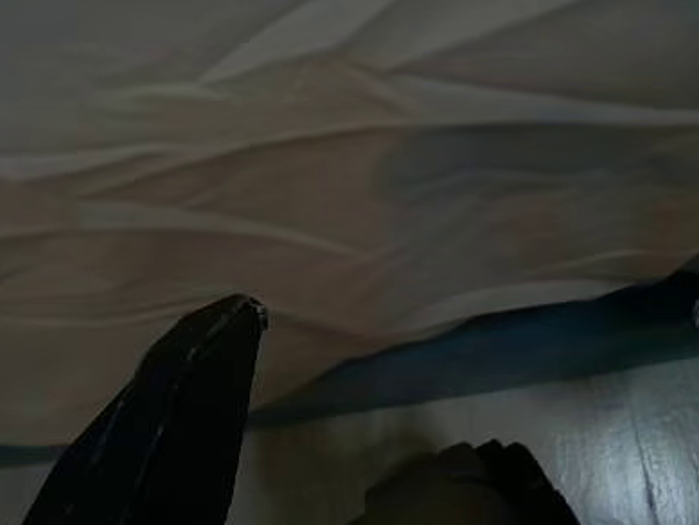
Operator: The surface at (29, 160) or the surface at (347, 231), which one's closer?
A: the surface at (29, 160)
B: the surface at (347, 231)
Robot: A
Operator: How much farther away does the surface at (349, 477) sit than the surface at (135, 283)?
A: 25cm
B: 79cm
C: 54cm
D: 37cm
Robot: D
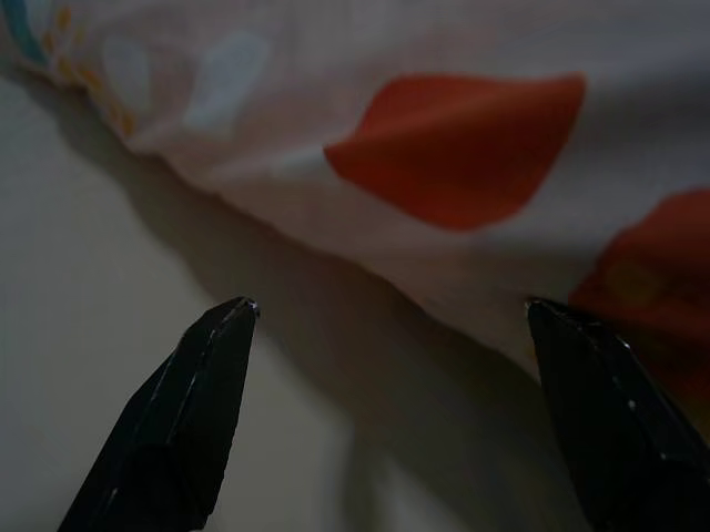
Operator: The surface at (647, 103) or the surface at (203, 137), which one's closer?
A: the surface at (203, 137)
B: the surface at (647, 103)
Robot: B
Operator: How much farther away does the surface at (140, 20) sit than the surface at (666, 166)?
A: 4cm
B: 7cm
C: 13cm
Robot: C
